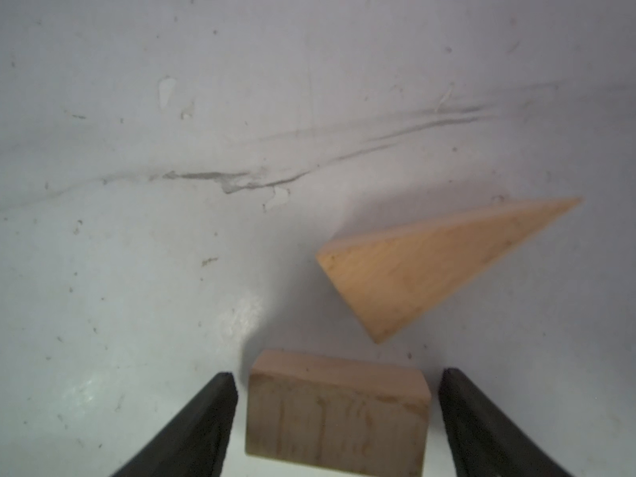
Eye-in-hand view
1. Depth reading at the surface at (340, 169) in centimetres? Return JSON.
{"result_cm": 9.4}
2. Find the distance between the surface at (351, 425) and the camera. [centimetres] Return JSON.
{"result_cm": 8.7}
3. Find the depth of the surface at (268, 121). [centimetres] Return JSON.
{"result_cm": 9.7}
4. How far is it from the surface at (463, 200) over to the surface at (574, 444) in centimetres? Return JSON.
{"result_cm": 9.1}
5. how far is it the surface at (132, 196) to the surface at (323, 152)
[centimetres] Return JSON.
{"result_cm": 7.5}
